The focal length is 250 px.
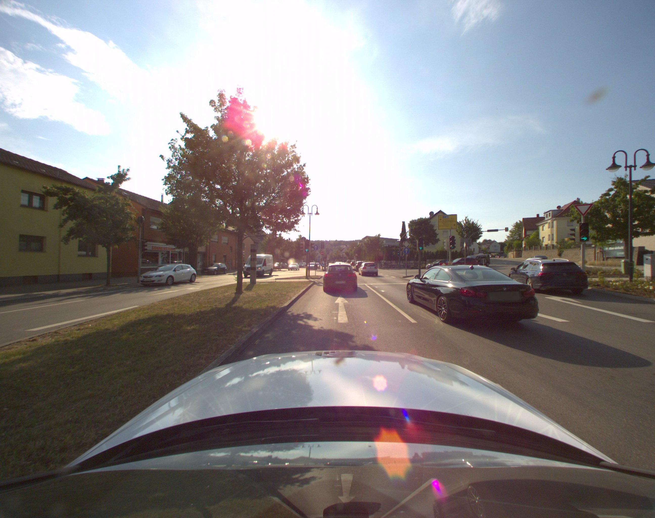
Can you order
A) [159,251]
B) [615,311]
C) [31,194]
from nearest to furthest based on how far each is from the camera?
[615,311] → [31,194] → [159,251]

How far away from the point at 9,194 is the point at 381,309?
2232 cm

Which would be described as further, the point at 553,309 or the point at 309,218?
the point at 309,218

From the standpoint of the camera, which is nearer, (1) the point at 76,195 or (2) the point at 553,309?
(2) the point at 553,309

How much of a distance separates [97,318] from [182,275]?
41.4 ft

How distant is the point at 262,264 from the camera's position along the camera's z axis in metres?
26.6

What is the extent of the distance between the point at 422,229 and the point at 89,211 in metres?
43.5

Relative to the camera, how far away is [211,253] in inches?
1499

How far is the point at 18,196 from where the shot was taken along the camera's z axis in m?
14.9

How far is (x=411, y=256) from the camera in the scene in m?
49.4

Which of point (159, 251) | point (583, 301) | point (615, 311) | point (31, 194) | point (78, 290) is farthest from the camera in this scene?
point (159, 251)

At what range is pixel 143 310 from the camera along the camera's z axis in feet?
24.5

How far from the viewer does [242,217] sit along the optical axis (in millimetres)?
10629

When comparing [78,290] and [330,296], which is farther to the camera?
[78,290]

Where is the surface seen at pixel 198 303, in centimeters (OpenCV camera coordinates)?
(-459, 157, 843)

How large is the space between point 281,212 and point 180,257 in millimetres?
27507

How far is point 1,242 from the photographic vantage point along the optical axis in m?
14.1

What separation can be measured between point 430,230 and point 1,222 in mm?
48421

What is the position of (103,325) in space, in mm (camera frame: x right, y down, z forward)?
(-5362, 1580, 5755)

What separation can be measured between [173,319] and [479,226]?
55558 mm

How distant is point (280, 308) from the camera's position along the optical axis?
24.2ft

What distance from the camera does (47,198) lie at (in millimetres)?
16508

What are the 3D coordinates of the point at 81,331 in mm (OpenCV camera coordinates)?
(-5394, 1576, 5272)
